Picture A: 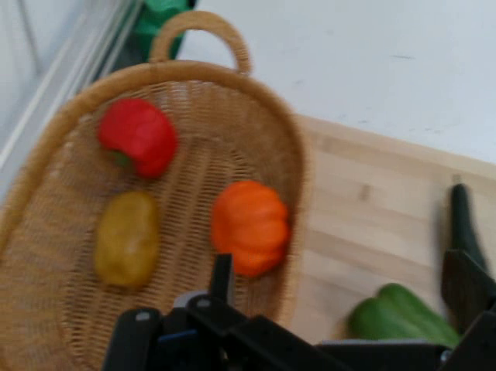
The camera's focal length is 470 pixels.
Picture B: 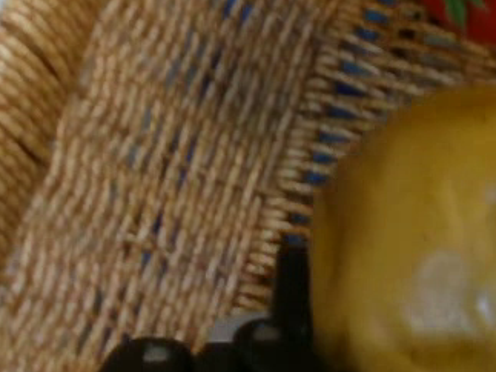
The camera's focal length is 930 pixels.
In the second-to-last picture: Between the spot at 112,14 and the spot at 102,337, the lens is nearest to the spot at 102,337.
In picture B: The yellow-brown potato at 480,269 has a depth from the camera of 5.4 inches.
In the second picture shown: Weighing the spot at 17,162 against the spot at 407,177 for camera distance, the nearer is the spot at 407,177.
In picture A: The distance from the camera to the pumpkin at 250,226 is 15.1 inches.
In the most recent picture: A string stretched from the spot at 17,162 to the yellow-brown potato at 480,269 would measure 3.7 inches.
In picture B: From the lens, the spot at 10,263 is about 7.4 inches away.
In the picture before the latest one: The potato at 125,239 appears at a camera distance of 15.9 inches.
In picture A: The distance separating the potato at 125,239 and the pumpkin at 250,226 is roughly 4.3 inches.
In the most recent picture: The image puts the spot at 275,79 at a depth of 9.1 inches.
